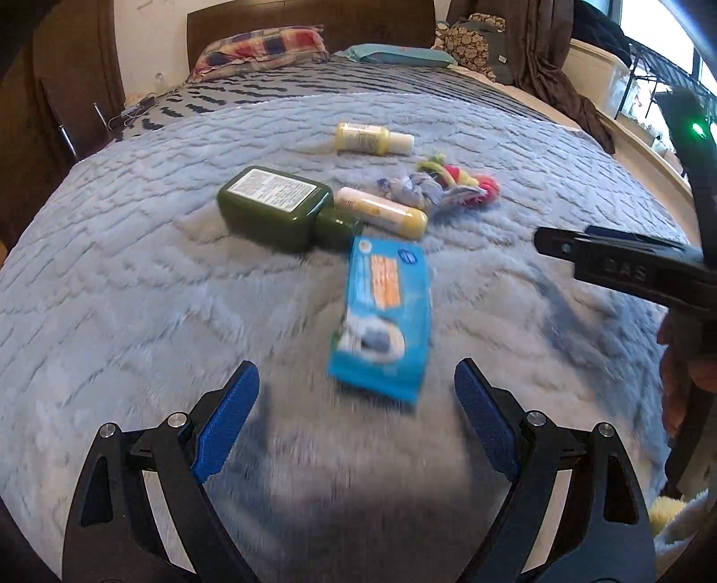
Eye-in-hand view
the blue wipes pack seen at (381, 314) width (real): 4.1 cm
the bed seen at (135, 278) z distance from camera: 15.3 cm
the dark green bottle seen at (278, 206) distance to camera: 16.4 cm
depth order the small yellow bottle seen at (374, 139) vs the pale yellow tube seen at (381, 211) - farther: the small yellow bottle
